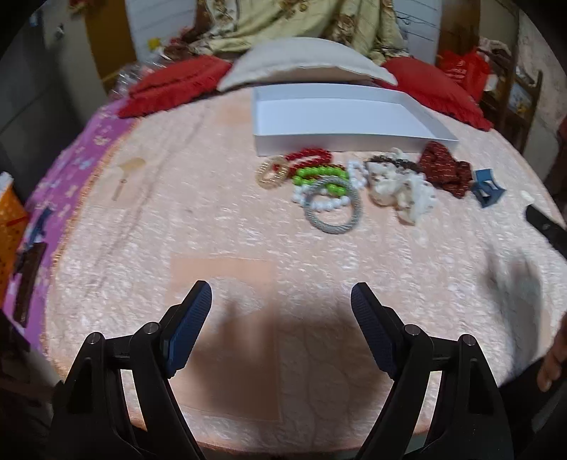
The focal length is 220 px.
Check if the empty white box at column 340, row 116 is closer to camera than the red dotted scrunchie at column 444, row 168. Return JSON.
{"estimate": false}
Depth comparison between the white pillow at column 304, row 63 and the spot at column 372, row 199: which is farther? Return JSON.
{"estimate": "white pillow at column 304, row 63"}
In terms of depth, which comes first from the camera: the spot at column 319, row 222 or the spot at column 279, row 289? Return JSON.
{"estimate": "spot at column 279, row 289"}
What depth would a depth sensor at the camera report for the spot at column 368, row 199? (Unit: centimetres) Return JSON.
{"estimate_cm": 22.3}
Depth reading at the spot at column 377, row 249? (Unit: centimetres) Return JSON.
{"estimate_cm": 18.7}
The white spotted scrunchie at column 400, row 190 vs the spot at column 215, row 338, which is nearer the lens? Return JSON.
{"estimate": "spot at column 215, row 338"}
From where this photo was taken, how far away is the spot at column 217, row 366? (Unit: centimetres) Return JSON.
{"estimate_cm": 13.6}
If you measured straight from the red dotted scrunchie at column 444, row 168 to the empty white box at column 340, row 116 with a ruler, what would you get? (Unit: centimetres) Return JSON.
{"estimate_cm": 19.9}
